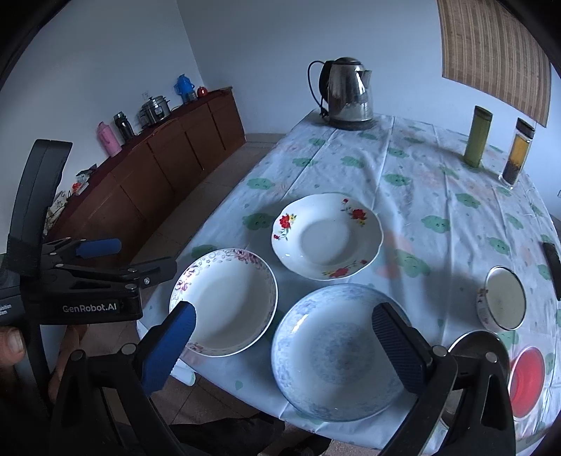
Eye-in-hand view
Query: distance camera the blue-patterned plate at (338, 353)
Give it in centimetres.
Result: The blue-patterned plate at (338, 353) sits about 24.0 centimetres away.
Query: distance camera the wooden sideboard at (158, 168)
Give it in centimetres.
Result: The wooden sideboard at (158, 168) sits about 161.2 centimetres away.
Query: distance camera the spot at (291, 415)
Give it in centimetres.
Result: The spot at (291, 415) sits about 20.2 centimetres away.
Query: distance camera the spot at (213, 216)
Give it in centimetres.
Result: The spot at (213, 216) sits about 44.9 centimetres away.
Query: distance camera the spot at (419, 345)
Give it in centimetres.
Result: The spot at (419, 345) sits about 7.1 centimetres away.
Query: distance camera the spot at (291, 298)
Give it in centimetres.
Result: The spot at (291, 298) sits about 30.6 centimetres away.
